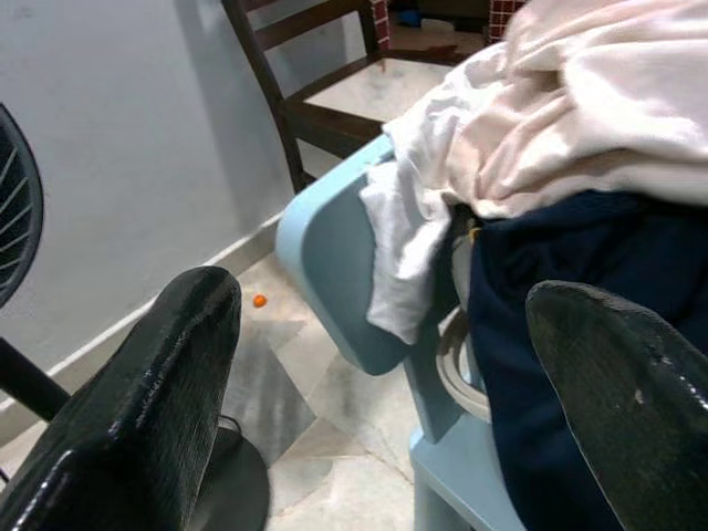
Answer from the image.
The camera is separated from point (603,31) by 22 cm.
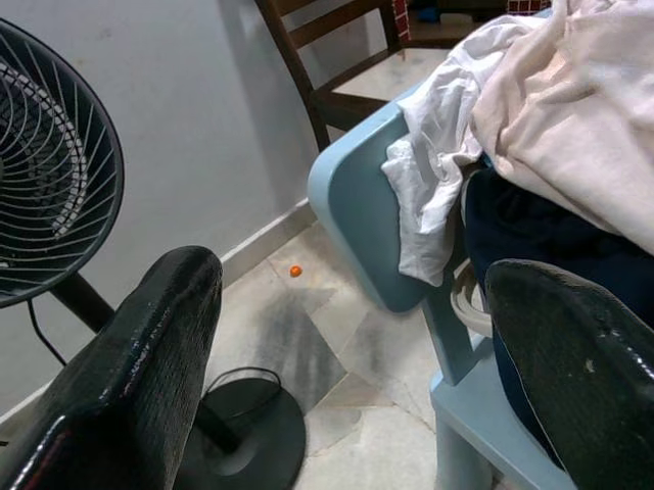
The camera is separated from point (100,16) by 81 cm.
